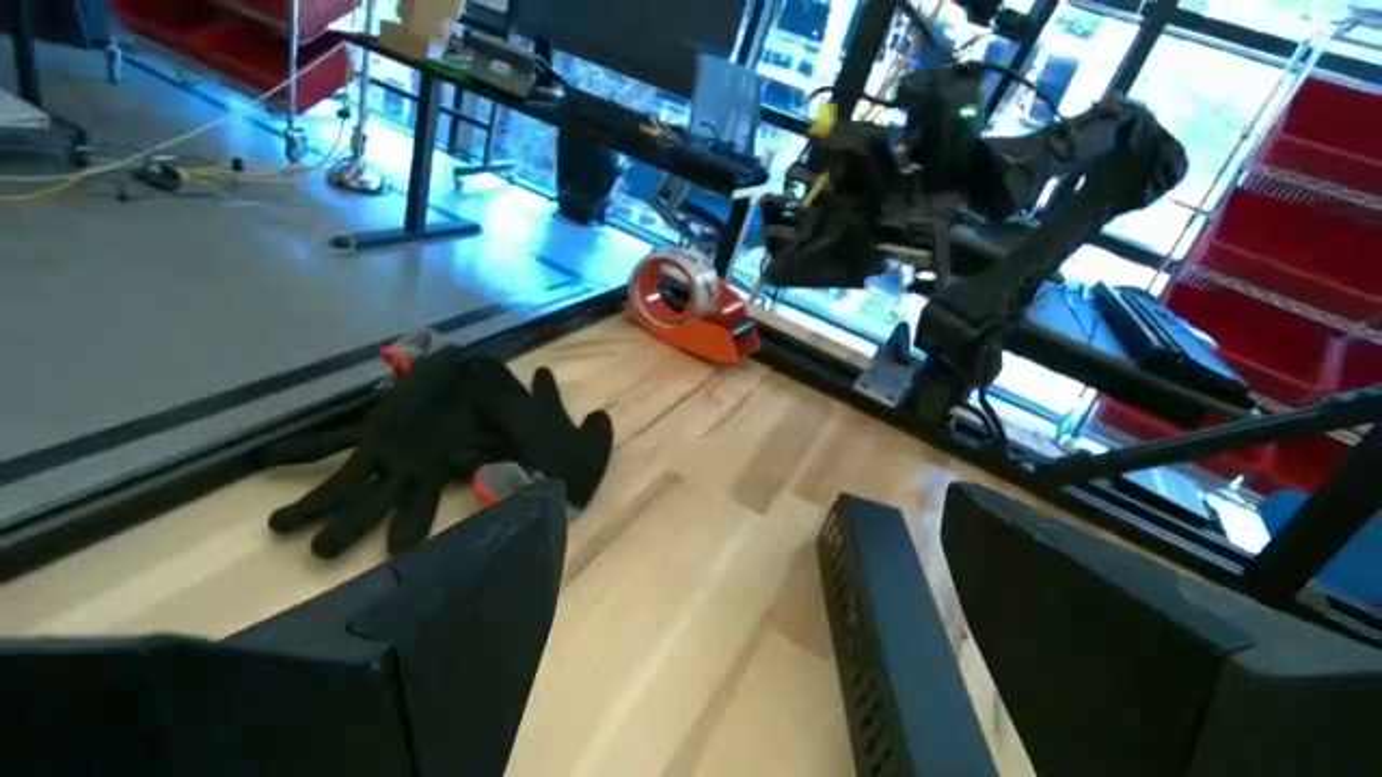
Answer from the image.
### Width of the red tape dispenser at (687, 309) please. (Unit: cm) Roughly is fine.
Maybe 9 cm.

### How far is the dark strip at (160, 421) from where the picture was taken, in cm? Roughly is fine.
154 cm from the camera.

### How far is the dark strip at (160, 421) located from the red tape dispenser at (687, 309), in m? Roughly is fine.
That's roughly 1.43 m.

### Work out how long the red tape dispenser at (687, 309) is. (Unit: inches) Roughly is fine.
Best guess, 6 in.

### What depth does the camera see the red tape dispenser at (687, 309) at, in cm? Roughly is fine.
Its depth is about 76 cm.

